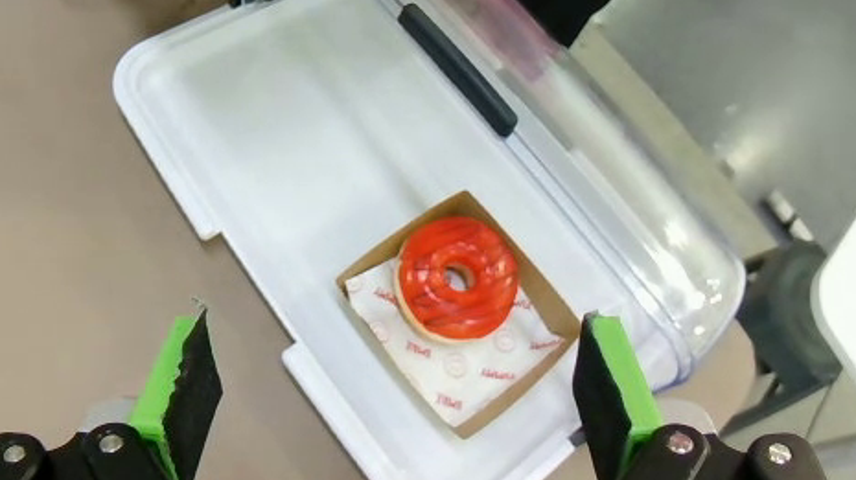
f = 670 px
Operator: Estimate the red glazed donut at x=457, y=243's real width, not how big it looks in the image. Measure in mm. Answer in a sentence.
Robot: Width-wise, the red glazed donut at x=457, y=243 comes in at 87 millimeters.
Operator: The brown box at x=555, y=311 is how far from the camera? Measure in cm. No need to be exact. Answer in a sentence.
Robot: The distance between the lens and the brown box at x=555, y=311 is 48 centimeters.
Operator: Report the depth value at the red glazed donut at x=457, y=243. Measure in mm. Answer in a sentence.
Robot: The red glazed donut at x=457, y=243 is at a depth of 480 millimeters.
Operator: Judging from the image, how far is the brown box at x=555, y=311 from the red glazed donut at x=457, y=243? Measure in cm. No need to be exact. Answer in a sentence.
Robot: The vector from the brown box at x=555, y=311 to the red glazed donut at x=457, y=243 has a length of 9 centimeters.
